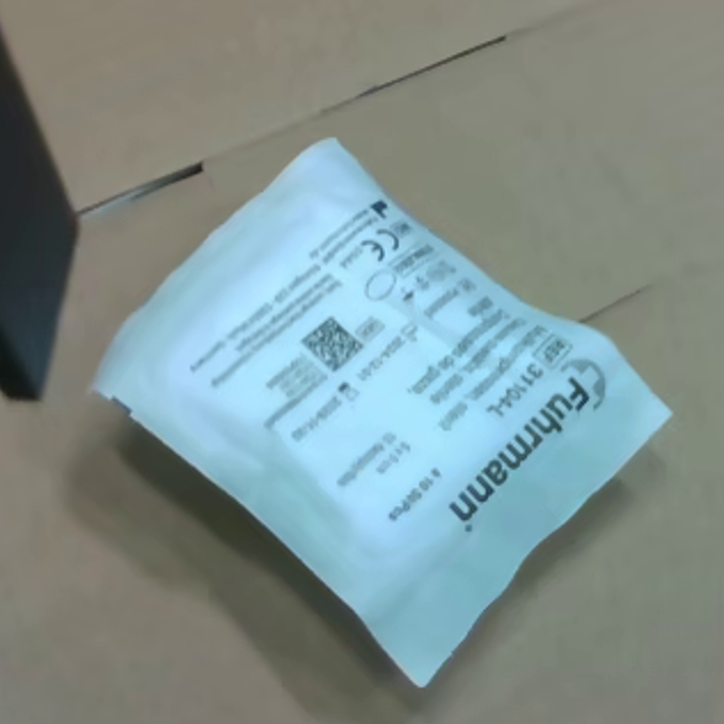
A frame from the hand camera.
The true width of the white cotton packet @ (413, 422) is 8.1 centimetres.
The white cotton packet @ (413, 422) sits 24.3 centimetres from the camera.
